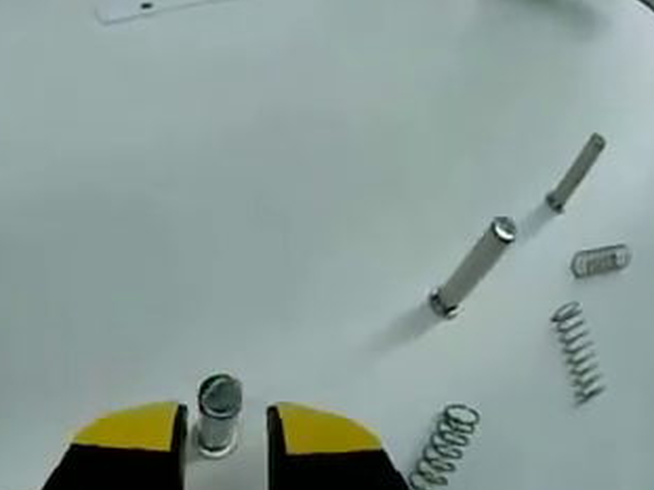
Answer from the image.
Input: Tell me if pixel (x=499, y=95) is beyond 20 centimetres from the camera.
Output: Yes
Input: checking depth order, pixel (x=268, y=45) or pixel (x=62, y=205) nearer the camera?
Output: Pixel (x=62, y=205)
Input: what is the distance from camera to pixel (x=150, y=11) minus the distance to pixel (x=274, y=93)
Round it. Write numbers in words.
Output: Five centimetres
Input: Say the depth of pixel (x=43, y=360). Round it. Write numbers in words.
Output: Fifteen centimetres
